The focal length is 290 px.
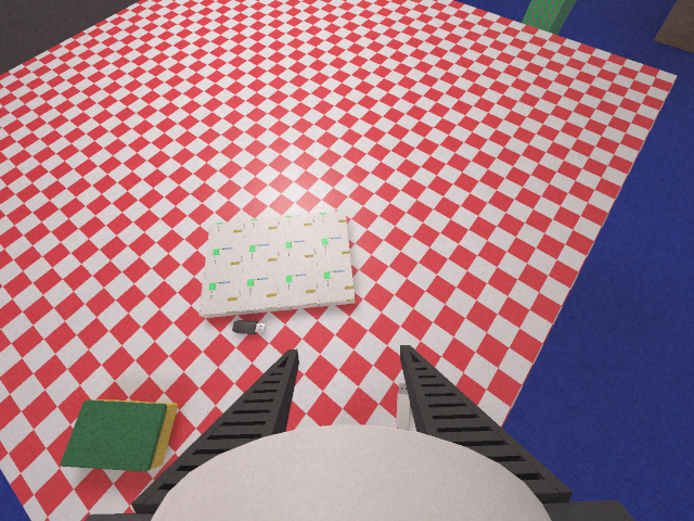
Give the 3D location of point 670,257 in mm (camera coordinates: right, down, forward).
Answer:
(1410, -12, 1247)

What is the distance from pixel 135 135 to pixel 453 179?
60.2 cm

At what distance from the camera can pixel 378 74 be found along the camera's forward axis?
603 millimetres

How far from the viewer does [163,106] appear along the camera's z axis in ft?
1.912

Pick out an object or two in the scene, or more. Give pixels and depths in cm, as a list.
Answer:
- sponge [120, 435]: 31.8 cm
- book [277, 265]: 41.0 cm
- plug [248, 327]: 38.1 cm

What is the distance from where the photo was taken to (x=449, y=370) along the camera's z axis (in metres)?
0.361

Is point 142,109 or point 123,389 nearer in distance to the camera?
point 123,389

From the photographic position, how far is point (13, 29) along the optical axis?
62.4 centimetres

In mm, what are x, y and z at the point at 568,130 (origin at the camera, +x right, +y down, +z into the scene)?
(403, -235, 520)

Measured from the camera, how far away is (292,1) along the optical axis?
2.403 ft

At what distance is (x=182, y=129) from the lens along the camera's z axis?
0.554 metres

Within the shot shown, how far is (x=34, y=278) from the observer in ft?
1.420

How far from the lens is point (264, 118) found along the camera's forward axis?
55.9cm

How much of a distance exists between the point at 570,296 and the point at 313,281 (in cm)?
126.5

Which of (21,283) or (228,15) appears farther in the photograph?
(228,15)

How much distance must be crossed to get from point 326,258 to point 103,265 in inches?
13.57

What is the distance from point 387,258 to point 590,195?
348 mm

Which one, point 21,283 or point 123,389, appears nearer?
point 123,389
